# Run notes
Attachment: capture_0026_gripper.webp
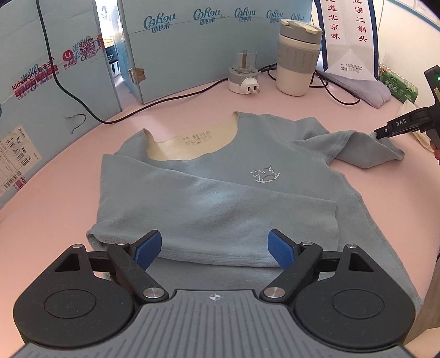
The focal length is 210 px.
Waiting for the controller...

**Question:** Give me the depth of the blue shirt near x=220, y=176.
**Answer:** 23.3 cm

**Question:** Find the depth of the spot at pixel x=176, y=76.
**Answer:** 33.4 cm

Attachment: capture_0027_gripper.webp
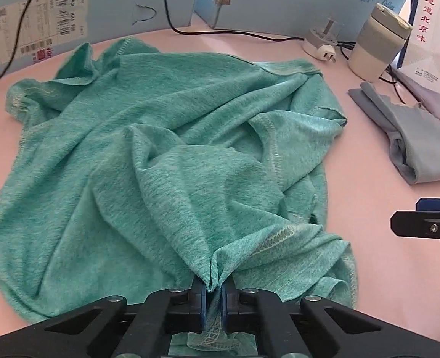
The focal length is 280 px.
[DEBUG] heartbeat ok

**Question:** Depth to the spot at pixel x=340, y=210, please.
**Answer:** 25.8 cm

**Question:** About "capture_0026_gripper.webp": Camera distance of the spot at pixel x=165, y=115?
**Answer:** 31.6 cm

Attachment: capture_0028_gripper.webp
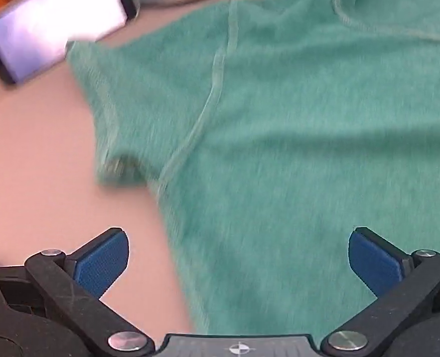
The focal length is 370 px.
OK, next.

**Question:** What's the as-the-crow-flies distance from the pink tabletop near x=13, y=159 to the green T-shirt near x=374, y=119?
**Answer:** 26.0 cm

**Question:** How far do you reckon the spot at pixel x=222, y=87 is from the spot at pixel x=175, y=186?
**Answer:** 8.1 cm

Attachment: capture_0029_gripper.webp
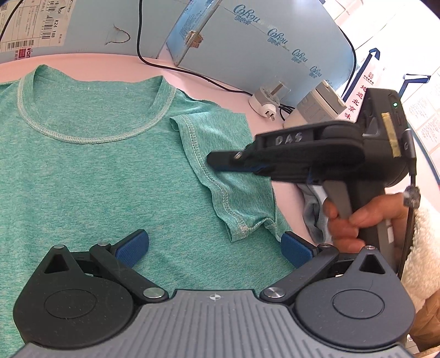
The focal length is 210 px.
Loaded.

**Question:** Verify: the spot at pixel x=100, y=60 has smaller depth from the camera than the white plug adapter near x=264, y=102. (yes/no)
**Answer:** Yes

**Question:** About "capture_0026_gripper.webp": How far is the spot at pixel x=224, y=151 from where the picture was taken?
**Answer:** 25.8 cm

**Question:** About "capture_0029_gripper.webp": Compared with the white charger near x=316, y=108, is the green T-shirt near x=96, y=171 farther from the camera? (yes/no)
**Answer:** No

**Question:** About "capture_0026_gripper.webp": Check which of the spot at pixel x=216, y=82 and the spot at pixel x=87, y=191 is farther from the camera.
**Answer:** The spot at pixel x=216, y=82

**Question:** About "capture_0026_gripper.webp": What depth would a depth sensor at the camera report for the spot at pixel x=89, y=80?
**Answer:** 24.2 cm

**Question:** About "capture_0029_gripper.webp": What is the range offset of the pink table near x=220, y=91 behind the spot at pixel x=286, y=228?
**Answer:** 13.2 cm

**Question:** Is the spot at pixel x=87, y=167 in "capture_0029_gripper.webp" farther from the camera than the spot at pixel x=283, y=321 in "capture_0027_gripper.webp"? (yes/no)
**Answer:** Yes

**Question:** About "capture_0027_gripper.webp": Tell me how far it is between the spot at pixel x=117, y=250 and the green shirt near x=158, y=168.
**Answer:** 5.9 cm

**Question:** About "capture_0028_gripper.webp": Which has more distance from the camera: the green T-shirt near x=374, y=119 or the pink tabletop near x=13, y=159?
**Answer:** The pink tabletop

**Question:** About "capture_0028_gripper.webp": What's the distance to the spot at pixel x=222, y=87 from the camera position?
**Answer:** 25.3 cm

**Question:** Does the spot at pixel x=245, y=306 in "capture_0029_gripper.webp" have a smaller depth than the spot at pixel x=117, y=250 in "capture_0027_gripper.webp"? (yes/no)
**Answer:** Yes

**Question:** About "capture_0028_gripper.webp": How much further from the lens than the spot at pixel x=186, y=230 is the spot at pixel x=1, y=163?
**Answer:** 5.4 cm

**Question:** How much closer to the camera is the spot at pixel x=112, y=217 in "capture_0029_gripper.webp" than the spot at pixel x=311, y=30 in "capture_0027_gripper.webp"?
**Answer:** 30.3 cm

